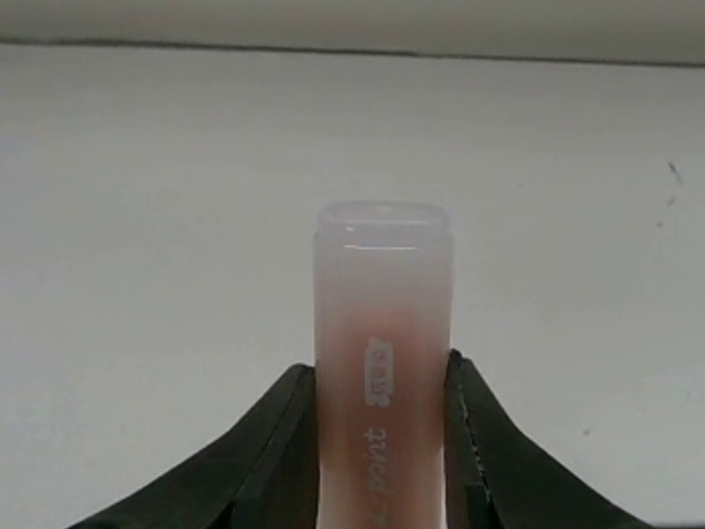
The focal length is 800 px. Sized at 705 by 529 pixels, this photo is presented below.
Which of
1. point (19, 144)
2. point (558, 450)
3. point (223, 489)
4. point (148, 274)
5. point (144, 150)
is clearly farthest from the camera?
point (19, 144)

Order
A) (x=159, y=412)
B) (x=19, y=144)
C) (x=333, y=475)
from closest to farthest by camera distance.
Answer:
(x=333, y=475) → (x=159, y=412) → (x=19, y=144)

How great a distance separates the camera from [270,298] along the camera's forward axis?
491mm

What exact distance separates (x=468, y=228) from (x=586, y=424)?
0.158 metres

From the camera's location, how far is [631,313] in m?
0.425

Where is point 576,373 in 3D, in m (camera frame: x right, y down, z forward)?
(0.116, 0.057, 0.407)

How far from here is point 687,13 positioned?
56.2cm

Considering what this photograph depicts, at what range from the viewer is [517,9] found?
611 mm

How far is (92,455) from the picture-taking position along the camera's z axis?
1.438 ft

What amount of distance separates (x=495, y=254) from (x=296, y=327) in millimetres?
126

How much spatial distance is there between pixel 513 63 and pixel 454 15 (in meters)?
0.065

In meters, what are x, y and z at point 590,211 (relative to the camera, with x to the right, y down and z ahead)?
(0.147, -0.032, 0.486)

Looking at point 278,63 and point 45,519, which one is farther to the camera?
point 278,63

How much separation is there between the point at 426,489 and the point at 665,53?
537 mm

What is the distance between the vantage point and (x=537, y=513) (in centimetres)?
7.8

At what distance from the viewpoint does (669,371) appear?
395 mm

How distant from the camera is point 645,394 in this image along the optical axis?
1.277ft

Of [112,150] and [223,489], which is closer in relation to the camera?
[223,489]

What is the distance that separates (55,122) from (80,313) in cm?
24.3

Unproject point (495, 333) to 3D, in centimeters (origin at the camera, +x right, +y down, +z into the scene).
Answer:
(7.9, 3.8, 43.7)

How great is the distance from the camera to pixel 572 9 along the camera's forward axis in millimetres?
593

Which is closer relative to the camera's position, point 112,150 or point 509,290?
point 509,290

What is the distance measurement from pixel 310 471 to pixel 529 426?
29.3 cm
